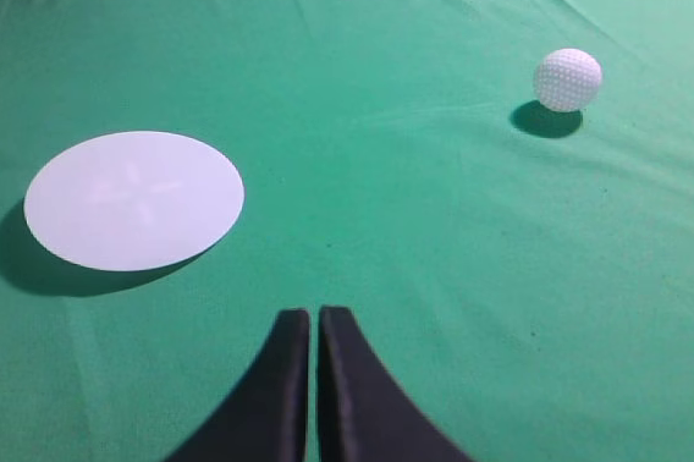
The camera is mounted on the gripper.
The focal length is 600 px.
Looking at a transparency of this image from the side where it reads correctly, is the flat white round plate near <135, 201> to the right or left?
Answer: left
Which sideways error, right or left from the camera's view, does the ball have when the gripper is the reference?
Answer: right
